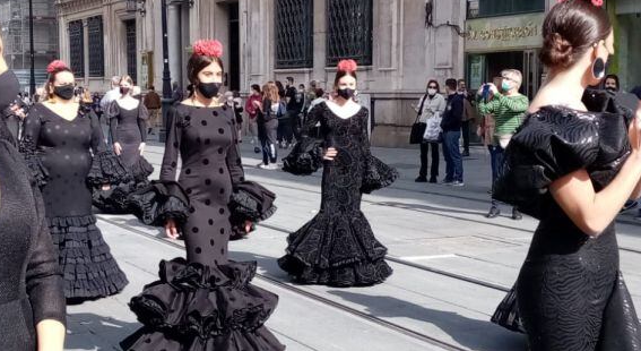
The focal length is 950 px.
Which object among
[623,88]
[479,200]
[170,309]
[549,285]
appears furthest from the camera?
[623,88]

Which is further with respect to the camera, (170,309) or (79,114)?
(79,114)

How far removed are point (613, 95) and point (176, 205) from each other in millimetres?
3313

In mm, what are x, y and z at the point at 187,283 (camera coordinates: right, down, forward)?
(-788, 638, 5587)

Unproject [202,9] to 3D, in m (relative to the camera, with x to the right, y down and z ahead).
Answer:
(-4.37, -6.15, 35.36)

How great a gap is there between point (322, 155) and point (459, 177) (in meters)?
8.47

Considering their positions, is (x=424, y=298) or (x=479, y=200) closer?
(x=424, y=298)

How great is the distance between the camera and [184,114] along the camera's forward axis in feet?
20.8

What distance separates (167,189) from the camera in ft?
20.0

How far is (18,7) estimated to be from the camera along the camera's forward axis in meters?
51.0

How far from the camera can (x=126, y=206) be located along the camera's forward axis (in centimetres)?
664

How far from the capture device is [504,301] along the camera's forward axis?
6.51 m

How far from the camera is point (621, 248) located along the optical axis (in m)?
10.1

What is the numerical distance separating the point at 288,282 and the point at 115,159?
192 centimetres

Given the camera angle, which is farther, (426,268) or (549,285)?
(426,268)

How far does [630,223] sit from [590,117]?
9.82m

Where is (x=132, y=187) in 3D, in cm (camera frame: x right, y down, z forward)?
(-141, 9, 707)

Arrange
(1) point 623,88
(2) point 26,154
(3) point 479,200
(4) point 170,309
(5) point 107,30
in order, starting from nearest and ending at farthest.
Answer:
(4) point 170,309, (2) point 26,154, (3) point 479,200, (1) point 623,88, (5) point 107,30

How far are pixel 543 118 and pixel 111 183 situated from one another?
226 inches

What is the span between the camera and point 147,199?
6233mm

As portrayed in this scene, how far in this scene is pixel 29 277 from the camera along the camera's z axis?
96.3 inches

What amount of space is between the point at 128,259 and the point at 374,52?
683 inches

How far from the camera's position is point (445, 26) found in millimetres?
24048
